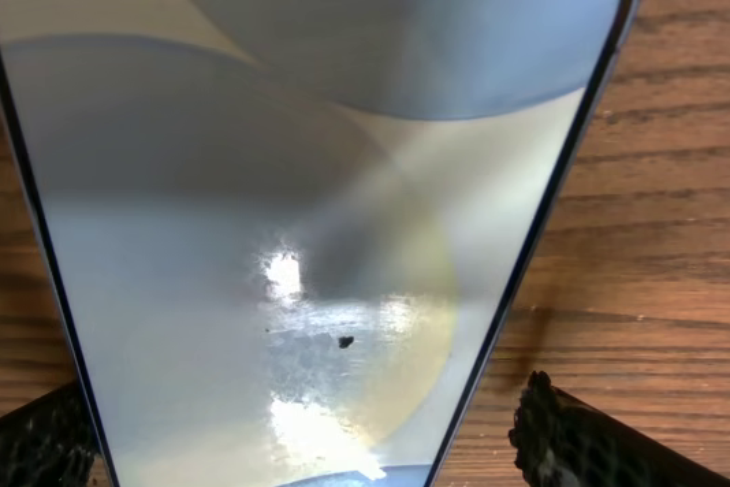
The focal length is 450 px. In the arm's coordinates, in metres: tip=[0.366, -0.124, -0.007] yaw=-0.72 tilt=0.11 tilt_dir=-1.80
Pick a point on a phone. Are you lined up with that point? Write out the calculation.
Phone: pixel (294, 156)
Where the gripper would land: (310, 400)
Gap right in the image ≈ -0.003 m
Gap up in the image ≈ 0.055 m
Image right, in the arm's axes = (cos(yaw), sin(yaw)) = (cos(-0.72), sin(-0.72)) = (0.752, -0.659)
Image up, in the arm's axes = (-sin(yaw), cos(yaw)) = (0.659, 0.752)
Move = gap right · image right + gap up · image up = -0.003 · (0.752, -0.659) + 0.055 · (0.659, 0.752) = (0.034, 0.043) m
New position = tip + move = (0.366, -0.124) + (0.034, 0.043) = (0.400, -0.081) m
Distance to move = √(0.034² + 0.043²) = 0.055 m
Lined up (within 0.02 m)? 0.055 ≥ 0.02, so no
